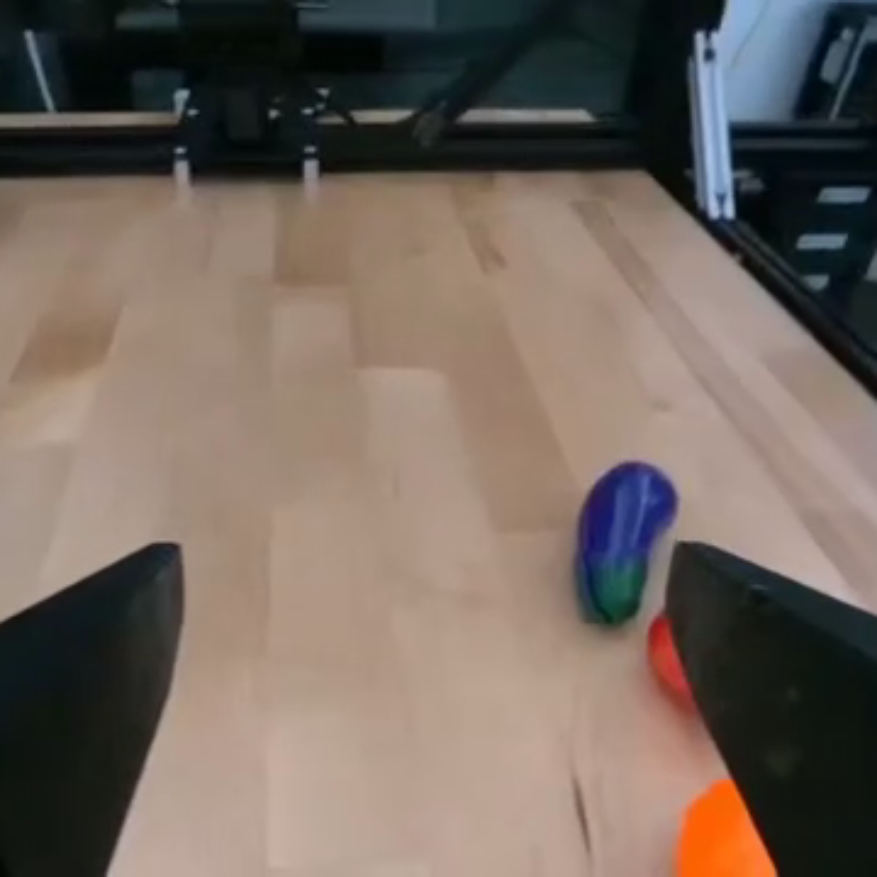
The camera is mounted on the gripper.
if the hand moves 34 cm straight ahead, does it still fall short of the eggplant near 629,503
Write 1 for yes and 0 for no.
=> 0
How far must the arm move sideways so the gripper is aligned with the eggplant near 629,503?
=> 3.9 in to the right
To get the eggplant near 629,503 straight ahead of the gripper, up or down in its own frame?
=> down
